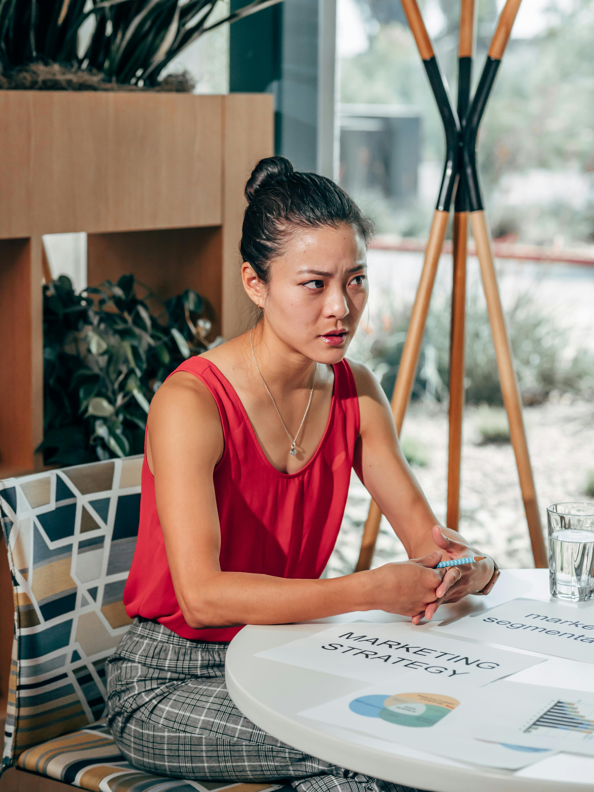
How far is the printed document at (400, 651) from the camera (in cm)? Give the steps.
Edge pixels: (264, 651), (542, 660)
Real size ≈ 32.0 cm
Size in the image = √((542 - 264)² + (660 - 651)²) = 278 px
Focal length ≈ 1660 px
Distance = focal length × real size / size in the image = 1660 × 32.0 / 278 = 191.1 cm
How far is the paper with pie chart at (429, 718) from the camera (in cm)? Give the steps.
Edge pixels: (342, 697), (555, 753)
Real size ≈ 23.4 cm
Size in the image = √((555 - 342)² + (753 - 697)²) = 220 px
Distance = focal length × real size / size in the image = 1660 × 23.4 / 220 = 176.6 cm
